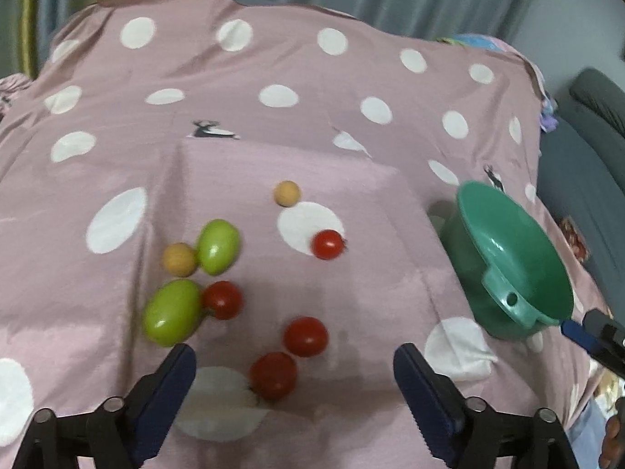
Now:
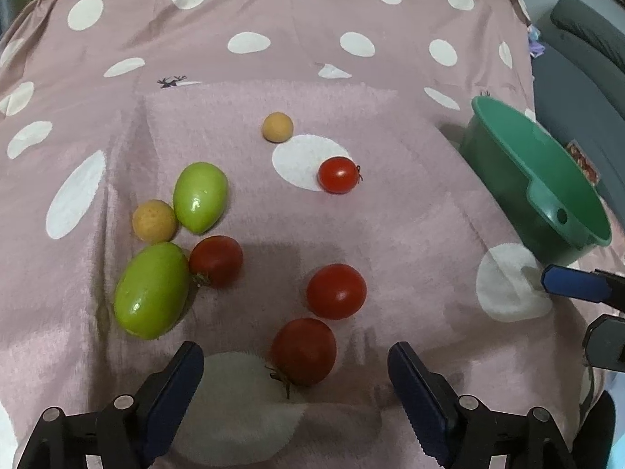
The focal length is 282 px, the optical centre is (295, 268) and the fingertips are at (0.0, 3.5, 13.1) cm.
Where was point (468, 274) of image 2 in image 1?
[420, 338]
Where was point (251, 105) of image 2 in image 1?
[269, 168]
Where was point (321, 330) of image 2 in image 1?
[289, 363]
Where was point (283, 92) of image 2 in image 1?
[298, 159]
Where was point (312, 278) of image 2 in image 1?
[290, 323]
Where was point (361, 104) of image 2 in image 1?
[362, 178]
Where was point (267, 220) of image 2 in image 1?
[265, 273]
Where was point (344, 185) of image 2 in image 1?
[330, 253]
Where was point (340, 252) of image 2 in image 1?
[315, 307]
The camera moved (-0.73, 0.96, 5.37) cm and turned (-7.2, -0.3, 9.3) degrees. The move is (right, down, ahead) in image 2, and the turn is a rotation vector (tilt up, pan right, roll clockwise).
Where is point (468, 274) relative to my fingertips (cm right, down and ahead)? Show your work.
In image 1: (420, 338)
Lens distortion: too large to triangulate
Depth ≈ 17.3 cm
Right of the camera ≈ 12.3 cm
Down from the camera ≈ 0.4 cm
Offset = (right, down, depth) − fingertips = (12.3, 0.4, 17.3) − (0.0, 3.5, 13.1) = (12.3, -3.1, 4.2) cm
Between the fingers? no
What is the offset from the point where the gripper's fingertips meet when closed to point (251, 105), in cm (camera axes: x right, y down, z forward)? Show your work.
In image 1: (269, 168)
Lens distortion: too large to triangulate
Depth ≈ 22.4 cm
Right of the camera ≈ -4.0 cm
Down from the camera ≈ -14.8 cm
Offset = (right, down, depth) − fingertips = (-4.0, -14.8, 22.4) − (0.0, 3.5, 13.1) = (-4.0, -18.3, 9.3) cm
Between the fingers? no
